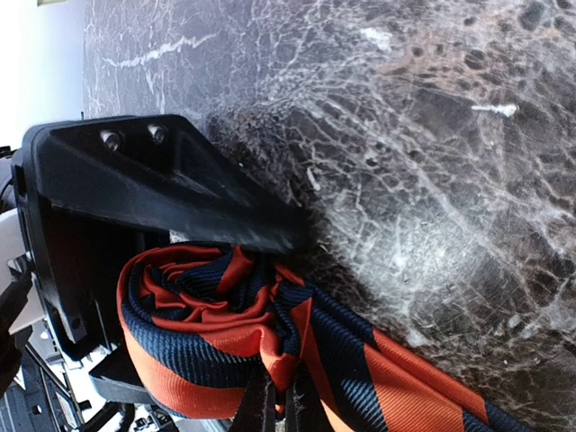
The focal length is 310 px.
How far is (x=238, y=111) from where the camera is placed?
0.102 meters

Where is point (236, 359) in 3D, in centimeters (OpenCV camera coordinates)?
(-1.2, 3.9, 7.7)

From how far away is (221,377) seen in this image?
7.9 centimetres

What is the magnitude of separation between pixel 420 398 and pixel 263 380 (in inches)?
1.67

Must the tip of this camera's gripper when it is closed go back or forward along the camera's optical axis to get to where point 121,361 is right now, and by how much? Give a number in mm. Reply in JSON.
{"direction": "forward", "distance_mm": 19}

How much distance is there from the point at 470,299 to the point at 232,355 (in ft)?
0.198

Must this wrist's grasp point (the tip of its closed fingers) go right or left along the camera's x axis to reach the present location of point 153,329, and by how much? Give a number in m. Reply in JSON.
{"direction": "left", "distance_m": 0.036}

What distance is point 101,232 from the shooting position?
4.09 inches

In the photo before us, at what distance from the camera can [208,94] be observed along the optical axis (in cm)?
11.5

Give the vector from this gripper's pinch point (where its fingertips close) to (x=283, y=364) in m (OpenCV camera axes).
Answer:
(0.001, -0.014, -0.020)

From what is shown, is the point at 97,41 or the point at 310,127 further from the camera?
the point at 97,41

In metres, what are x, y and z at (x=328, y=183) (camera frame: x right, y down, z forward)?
(0.013, -0.009, 0.079)

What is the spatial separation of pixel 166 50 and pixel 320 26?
0.108 metres

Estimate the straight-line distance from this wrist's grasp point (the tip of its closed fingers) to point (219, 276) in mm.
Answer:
38

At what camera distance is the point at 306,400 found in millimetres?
68

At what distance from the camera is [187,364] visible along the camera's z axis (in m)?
0.076

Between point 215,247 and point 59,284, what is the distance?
0.060 m

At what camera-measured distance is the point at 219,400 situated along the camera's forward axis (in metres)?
0.083

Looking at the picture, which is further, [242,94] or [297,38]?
[242,94]

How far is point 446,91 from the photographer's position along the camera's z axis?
0.049m

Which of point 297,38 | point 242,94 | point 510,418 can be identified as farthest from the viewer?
point 242,94

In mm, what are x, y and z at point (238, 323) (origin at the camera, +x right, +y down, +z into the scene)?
(-11, 29, 80)

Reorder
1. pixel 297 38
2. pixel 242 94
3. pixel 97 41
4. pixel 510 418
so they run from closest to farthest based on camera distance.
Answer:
pixel 510 418
pixel 297 38
pixel 242 94
pixel 97 41

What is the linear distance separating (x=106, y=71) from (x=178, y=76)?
8.55 inches

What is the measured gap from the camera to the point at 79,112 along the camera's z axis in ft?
1.863

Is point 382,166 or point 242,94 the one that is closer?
point 382,166

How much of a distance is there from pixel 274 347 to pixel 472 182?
6.1 centimetres
